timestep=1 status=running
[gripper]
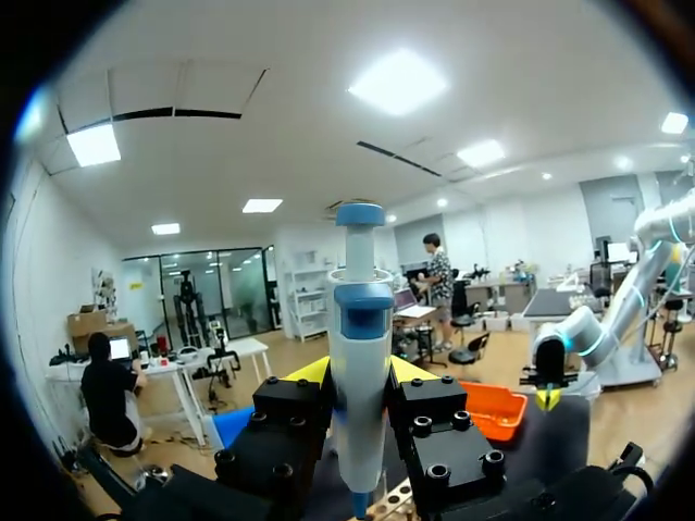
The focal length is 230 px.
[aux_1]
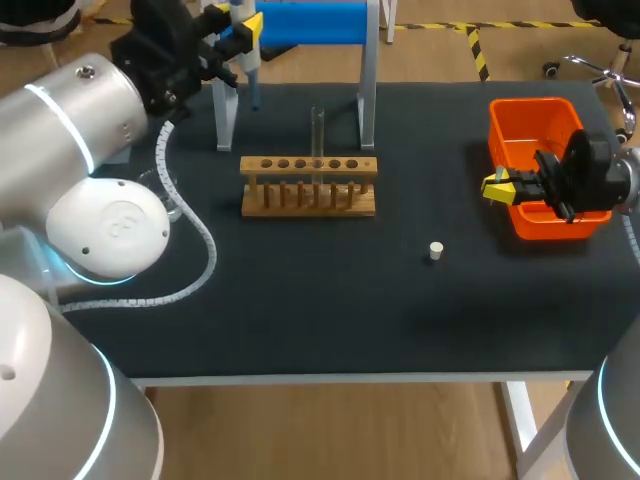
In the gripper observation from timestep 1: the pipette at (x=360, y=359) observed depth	0.07 m.
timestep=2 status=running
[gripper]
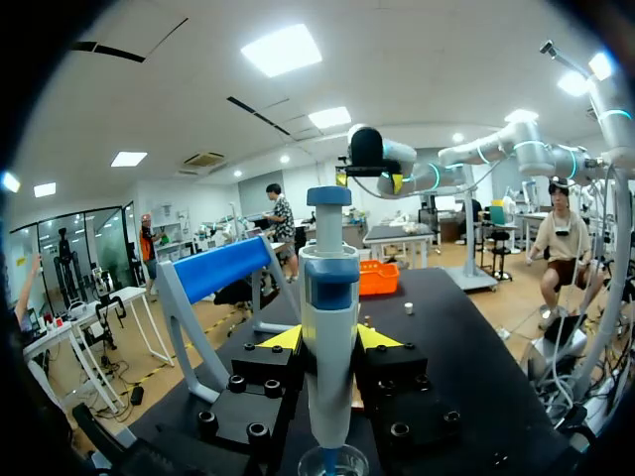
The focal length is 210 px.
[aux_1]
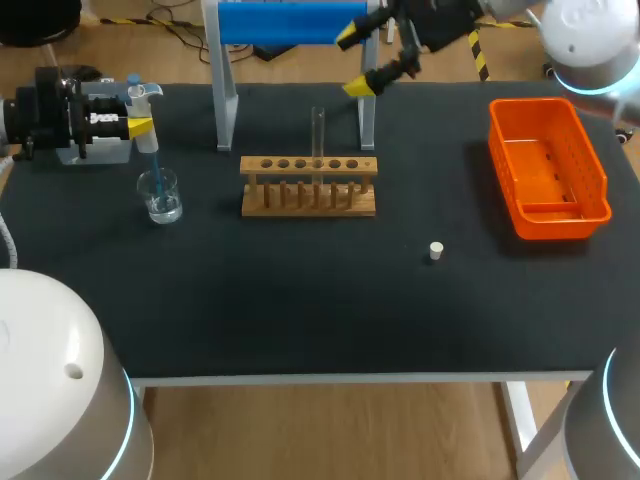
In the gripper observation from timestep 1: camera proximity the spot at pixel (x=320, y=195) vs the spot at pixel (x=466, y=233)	The spot at pixel (x=320, y=195).
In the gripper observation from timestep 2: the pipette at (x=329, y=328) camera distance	0.09 m.
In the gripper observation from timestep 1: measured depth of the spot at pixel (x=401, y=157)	2.70 m.
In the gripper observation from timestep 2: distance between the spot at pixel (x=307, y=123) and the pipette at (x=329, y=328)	3.69 m.
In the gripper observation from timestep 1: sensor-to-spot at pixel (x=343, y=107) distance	1.66 m.
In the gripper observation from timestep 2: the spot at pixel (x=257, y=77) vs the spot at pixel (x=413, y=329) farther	The spot at pixel (x=257, y=77).
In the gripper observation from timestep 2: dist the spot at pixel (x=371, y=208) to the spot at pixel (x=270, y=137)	3.09 m.
